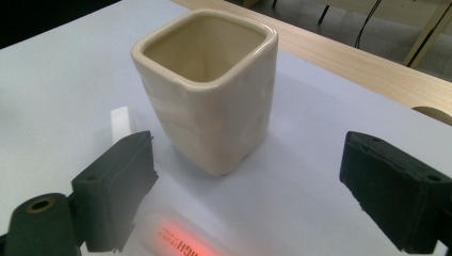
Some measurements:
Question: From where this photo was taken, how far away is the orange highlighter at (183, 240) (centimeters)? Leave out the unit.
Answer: 16.5

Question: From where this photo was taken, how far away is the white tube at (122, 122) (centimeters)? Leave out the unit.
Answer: 23.2

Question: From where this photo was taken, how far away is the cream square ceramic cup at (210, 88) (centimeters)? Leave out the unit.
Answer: 12.5

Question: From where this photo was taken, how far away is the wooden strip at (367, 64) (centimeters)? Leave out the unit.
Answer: 32.7

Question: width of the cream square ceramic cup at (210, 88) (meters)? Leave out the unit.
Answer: 0.102

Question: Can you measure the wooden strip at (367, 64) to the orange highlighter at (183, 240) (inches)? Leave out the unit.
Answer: 13.0

